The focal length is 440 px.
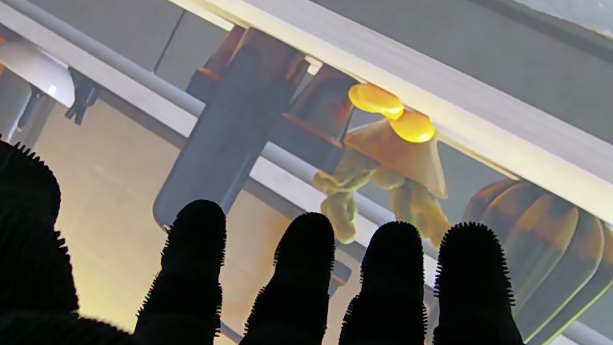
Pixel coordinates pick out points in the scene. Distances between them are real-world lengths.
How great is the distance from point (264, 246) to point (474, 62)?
288 millimetres

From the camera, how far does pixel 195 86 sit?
1.632 feet

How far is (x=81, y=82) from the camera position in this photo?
52.5cm

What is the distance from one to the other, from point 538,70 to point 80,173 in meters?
0.523

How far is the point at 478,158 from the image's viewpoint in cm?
45.0

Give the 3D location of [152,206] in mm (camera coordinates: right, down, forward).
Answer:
(-185, 40, 507)

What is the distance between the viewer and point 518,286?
0.444 m

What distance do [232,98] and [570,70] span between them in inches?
13.28

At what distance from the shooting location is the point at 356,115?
46.8cm

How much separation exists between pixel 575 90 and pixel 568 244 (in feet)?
0.473

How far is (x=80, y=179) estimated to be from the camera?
0.525 metres

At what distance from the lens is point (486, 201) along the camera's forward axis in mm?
448

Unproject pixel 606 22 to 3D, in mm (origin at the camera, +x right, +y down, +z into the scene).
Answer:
(253, -128, 396)

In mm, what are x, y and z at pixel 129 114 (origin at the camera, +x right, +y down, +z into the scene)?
(-218, -71, 513)

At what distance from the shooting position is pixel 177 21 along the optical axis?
502mm

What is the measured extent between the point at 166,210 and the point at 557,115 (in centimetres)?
41.8

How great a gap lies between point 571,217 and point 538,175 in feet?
0.154

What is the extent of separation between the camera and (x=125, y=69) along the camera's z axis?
51.4 centimetres
